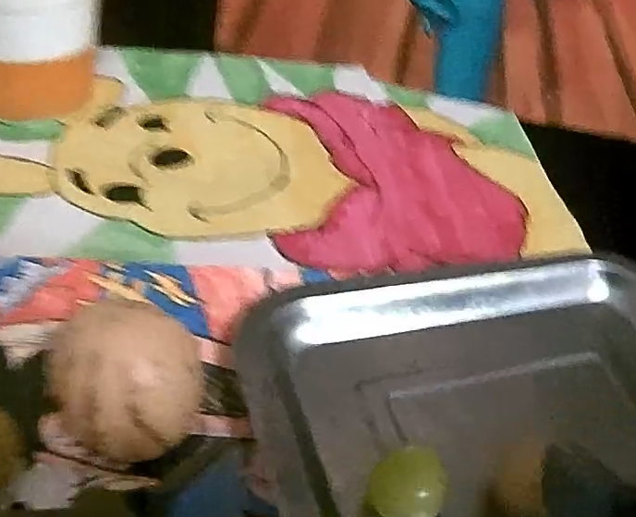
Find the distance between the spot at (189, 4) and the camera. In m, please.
0.677 m.

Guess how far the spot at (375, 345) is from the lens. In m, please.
0.276 m.

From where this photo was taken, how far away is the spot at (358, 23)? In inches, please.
27.5 in.

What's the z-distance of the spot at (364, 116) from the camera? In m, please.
0.455 m.

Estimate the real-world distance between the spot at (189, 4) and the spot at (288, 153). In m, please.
0.357 m.

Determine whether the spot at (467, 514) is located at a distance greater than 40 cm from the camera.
Nope.

